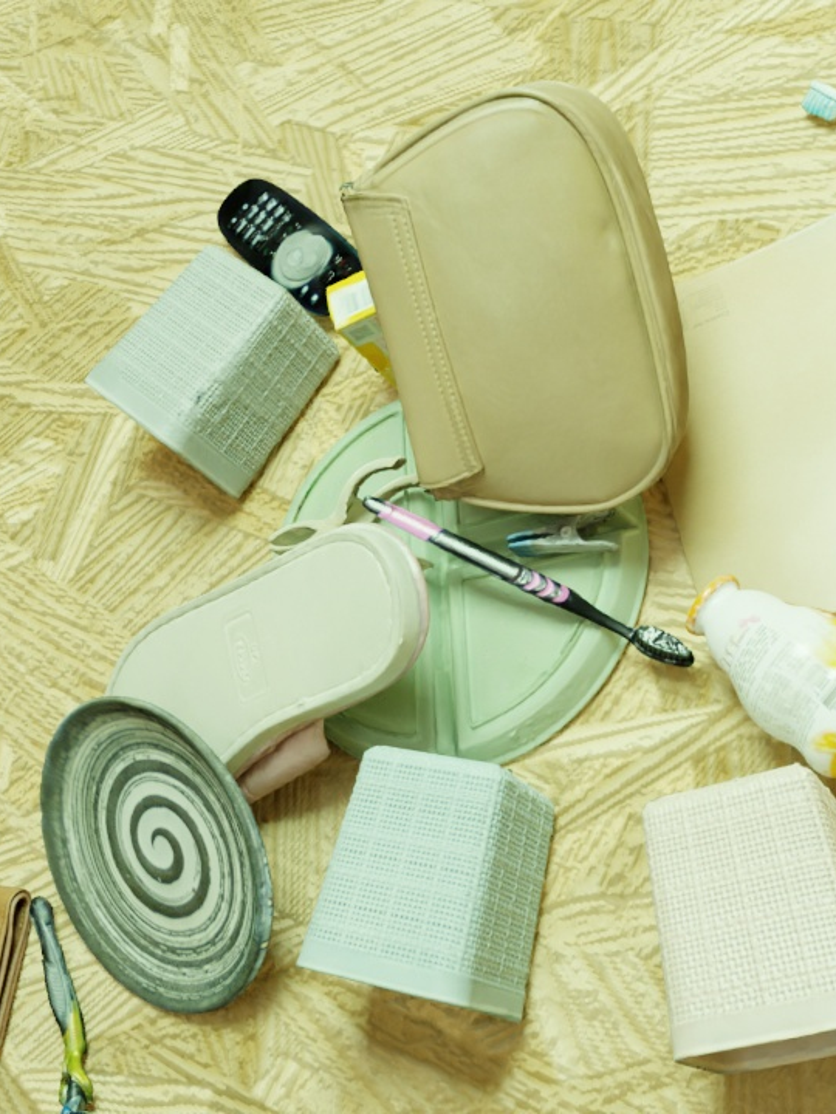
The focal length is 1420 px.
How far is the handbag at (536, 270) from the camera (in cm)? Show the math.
Edge pixels: (481, 98), (596, 513)
Real span ≈ 21.2 cm
Apparent span = sqrt((596 - 481)^2 + (513 - 98)^2) = 431 px
Depth = focal length * real span / apparent span = 1420 * 21.2 / 431 = 69.8 cm
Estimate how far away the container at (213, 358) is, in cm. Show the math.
Edge pixels: (144, 313), (290, 428)
Real span ≈ 11.2 cm
Apparent span = sqrt((290 - 144)^2 + (428 - 313)^2) = 186 px
Depth = focal length * real span / apparent span = 1420 * 11.2 / 186 = 85.5 cm
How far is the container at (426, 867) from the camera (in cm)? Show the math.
Edge pixels: (467, 759), (408, 994)
Real span ≈ 11.8 cm
Apparent span = sqrt((467 - 408)^2 + (994 - 759)^2) = 242 px
Depth = focal length * real span / apparent span = 1420 * 11.8 / 242 = 69.2 cm
